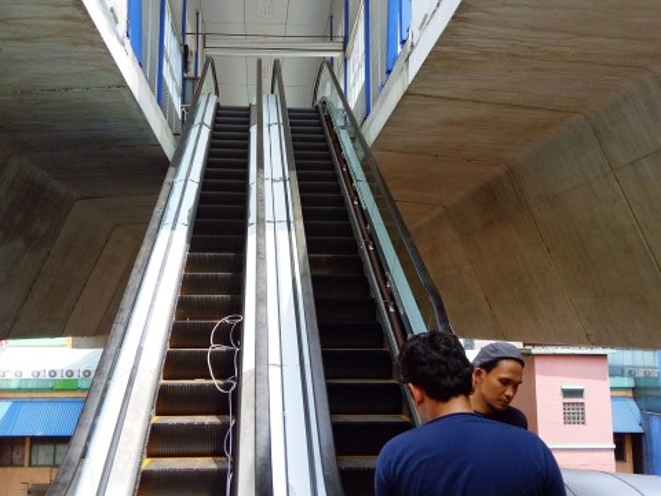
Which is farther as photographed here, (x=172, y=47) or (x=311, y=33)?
(x=311, y=33)

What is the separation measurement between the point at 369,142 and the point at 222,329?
3.37 metres

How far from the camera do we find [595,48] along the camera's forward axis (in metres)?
4.40

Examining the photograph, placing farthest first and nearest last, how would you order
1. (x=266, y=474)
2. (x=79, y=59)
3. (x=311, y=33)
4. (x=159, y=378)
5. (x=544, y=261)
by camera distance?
(x=311, y=33) → (x=544, y=261) → (x=79, y=59) → (x=159, y=378) → (x=266, y=474)

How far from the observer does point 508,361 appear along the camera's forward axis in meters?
2.25

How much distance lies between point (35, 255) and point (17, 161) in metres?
1.90

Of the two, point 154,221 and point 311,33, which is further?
point 311,33

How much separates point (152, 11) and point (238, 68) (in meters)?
8.80

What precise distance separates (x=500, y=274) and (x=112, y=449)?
6.29 meters

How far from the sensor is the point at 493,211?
7.79m

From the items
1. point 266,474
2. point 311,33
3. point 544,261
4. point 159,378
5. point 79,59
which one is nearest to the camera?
point 266,474

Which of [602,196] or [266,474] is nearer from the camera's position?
[266,474]

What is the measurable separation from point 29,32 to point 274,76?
6.29 m

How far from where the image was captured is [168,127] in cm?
788

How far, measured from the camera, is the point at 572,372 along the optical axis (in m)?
22.5

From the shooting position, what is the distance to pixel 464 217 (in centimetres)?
876

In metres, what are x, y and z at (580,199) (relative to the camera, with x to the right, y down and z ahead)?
(2.20, -0.43, 5.94)

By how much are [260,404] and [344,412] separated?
1054 mm

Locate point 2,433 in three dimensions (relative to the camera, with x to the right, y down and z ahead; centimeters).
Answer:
(-1041, 587, 2051)

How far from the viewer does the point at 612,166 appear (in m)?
5.34

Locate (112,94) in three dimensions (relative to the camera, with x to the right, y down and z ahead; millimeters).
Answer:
(-1853, -1304, 5534)

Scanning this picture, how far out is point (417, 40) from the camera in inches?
207

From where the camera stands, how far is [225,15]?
14.4 meters
